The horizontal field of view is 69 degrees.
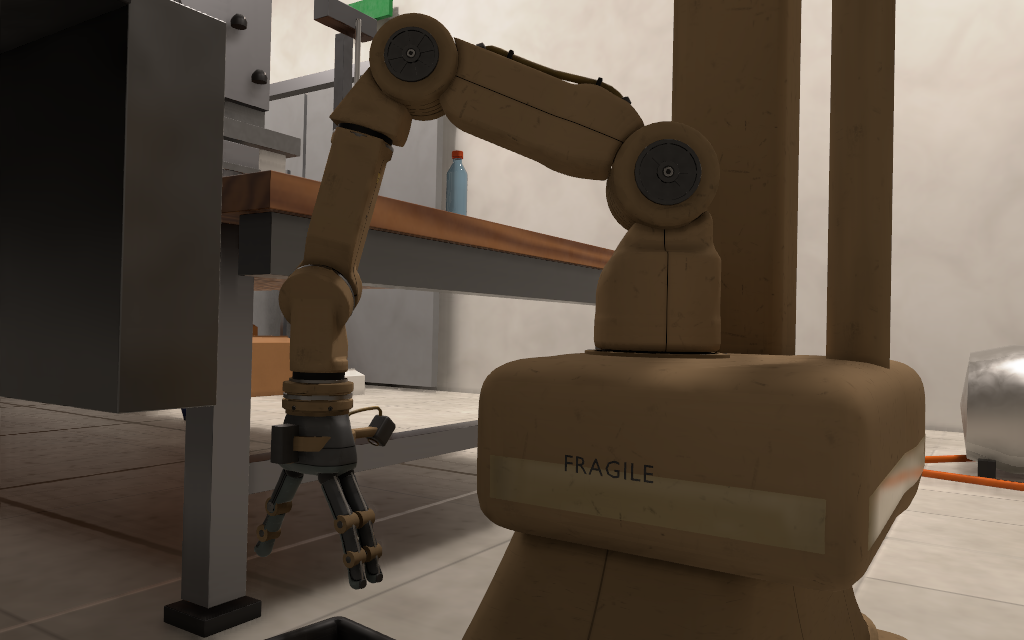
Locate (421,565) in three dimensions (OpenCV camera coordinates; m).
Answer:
(-0.206, 0.558, 1.703)

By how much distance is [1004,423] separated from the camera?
2.848 m

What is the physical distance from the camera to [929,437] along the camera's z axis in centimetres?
409.2

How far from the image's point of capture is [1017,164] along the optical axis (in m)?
4.216

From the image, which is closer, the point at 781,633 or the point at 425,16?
the point at 781,633

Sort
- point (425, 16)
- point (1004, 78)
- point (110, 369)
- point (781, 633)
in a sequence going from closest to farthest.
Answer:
point (781, 633)
point (425, 16)
point (110, 369)
point (1004, 78)

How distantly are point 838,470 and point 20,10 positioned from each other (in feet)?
2.536

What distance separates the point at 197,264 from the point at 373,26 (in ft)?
5.840

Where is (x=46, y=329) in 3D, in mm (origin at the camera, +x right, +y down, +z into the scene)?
(-450, 9, 724)

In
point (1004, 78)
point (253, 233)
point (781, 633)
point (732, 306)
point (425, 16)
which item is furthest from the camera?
point (1004, 78)

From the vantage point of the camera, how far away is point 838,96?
0.659 m

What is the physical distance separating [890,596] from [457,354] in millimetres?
4923

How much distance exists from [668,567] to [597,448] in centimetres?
10.1

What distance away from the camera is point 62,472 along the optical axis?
265.0 cm

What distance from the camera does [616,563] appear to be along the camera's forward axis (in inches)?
21.91

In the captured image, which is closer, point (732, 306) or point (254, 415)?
point (732, 306)

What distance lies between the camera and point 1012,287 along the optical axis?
4216mm

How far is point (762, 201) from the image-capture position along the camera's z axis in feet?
2.509

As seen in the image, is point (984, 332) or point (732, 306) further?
point (984, 332)

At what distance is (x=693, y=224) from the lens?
1.993 ft

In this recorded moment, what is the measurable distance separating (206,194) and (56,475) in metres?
2.363

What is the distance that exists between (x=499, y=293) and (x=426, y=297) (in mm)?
4530

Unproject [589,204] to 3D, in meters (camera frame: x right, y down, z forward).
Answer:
(0.587, -0.875, 5.674)
